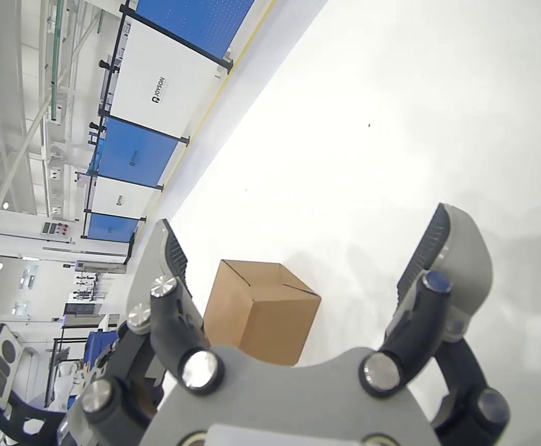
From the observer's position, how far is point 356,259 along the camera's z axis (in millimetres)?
232

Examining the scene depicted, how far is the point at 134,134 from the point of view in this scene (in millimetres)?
3778

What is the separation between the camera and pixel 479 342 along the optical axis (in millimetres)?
147

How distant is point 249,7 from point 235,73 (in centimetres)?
69.6

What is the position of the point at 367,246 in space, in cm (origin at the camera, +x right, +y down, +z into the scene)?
(9.1, 2.1, 22.5)

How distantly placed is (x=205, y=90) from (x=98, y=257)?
3943 millimetres

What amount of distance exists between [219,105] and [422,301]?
353.2cm

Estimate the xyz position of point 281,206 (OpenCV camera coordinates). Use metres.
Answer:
(0.019, -0.025, 0.346)

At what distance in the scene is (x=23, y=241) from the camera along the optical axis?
4091 millimetres

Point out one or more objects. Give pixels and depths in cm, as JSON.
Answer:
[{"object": "carton", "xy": [261, 309], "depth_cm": 22.5}]

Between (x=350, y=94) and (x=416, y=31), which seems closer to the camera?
(x=416, y=31)

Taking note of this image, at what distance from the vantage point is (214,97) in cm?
346.3

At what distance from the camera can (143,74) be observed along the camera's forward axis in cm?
297.6

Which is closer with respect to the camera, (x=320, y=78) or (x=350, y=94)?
(x=350, y=94)

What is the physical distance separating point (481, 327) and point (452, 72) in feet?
0.641

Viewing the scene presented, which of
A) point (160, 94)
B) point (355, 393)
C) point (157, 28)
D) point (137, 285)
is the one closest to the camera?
point (355, 393)

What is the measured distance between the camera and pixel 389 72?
23.4cm

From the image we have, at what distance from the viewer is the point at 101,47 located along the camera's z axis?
11.553 feet
